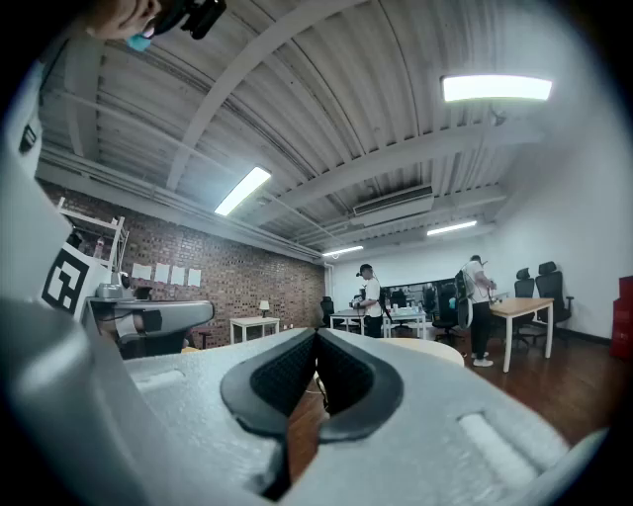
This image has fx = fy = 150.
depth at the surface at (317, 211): 3.2 metres
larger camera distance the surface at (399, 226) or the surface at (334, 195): the surface at (399, 226)
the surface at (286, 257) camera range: 4.2 metres
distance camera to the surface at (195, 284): 2.1 metres
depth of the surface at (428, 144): 1.3 metres
